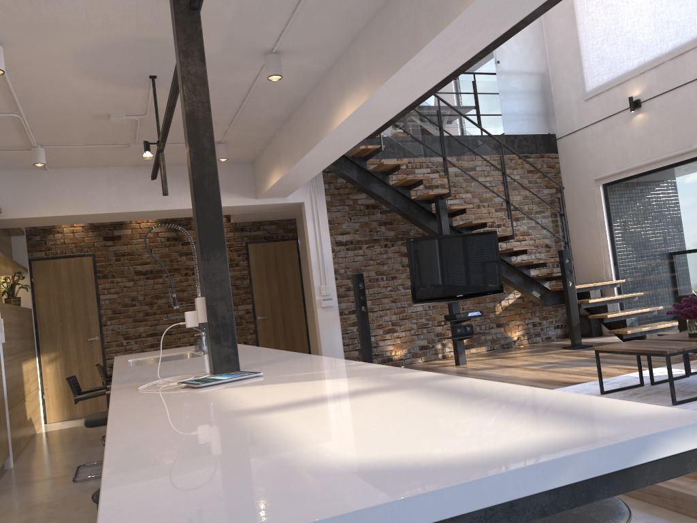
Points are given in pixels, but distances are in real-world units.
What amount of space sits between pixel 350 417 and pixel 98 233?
7790 mm

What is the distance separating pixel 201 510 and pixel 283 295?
829 cm

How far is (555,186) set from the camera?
28.7 ft

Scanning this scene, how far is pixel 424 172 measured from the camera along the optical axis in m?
7.98

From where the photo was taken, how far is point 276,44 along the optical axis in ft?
13.1

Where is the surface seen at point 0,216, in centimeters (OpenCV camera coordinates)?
(-356, -55, 617)

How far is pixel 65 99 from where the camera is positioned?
4523mm

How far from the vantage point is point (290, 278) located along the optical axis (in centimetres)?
901

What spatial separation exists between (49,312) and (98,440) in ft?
7.97

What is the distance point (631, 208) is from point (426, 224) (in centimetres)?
272

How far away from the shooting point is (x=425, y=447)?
0.86 meters

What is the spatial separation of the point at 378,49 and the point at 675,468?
3380mm

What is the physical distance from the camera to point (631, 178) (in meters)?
7.69

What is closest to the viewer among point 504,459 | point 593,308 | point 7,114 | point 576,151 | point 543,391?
point 504,459

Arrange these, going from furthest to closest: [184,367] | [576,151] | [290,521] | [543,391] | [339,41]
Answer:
[576,151] > [339,41] > [184,367] > [543,391] > [290,521]

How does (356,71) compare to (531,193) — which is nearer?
(356,71)

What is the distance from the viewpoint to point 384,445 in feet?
2.95

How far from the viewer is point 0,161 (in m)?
5.91

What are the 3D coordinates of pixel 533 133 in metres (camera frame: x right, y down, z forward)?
(2.65, -1.96, 8.61)

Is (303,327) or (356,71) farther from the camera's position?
(303,327)

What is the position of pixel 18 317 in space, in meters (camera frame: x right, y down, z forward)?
(-3.59, 0.51, 6.58)

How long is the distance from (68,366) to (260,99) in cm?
485

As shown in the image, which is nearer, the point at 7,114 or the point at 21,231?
the point at 7,114
